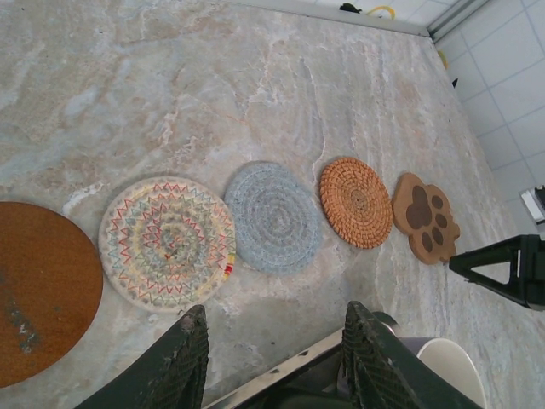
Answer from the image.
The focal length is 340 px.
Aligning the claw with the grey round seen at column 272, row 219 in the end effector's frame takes 1 mm to the left and 82 mm down.
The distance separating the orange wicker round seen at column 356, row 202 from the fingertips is 297 mm.
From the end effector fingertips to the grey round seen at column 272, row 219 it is 218 mm.
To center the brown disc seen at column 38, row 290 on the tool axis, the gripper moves 146 mm to the left and 67 mm down.
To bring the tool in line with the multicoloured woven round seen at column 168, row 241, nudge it left.
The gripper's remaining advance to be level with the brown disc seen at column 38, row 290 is 87 mm.
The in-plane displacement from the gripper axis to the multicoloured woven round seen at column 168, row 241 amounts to 82 mm to the left and 70 mm down.
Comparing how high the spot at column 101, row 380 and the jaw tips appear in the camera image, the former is lower.
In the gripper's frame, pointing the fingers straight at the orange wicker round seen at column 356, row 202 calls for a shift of 93 mm to the right and 96 mm down.
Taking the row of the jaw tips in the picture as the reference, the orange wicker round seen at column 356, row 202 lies above it.
